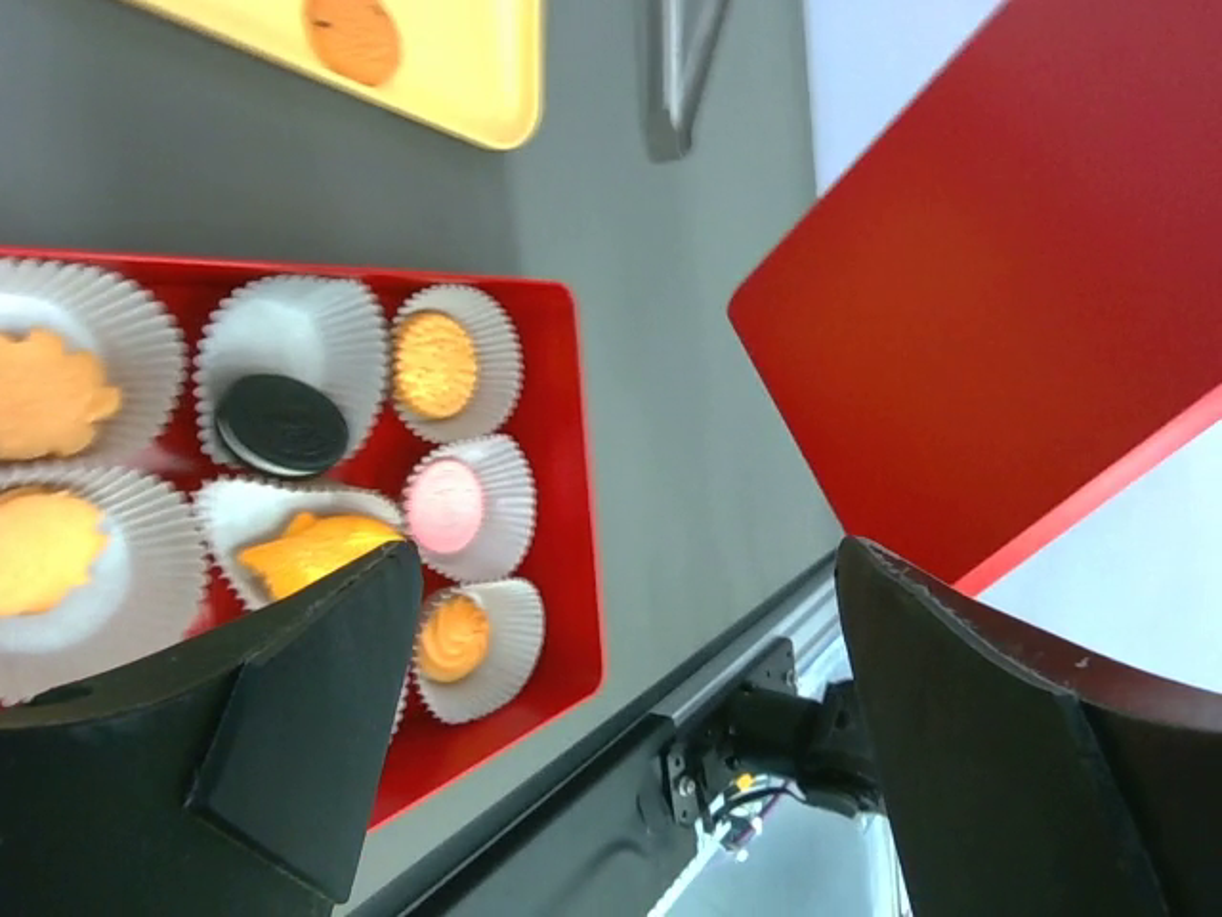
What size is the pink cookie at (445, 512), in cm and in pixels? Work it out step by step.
True span ≈ 4.4 cm
Opposite edges: (445, 459), (445, 553)
Apparent span = 553 - 459 = 94 px
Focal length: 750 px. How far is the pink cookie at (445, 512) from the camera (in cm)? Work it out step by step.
Distance from the camera = focal length · true span / apparent span = 750 · 4.4 / 94 = 35.1 cm
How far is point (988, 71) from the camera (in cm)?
23.0
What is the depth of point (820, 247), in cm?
27.0
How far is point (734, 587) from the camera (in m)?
0.598
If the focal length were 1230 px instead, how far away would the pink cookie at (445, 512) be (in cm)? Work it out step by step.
Distance from the camera = focal length · true span / apparent span = 1230 · 4.4 / 94 = 57.6 cm
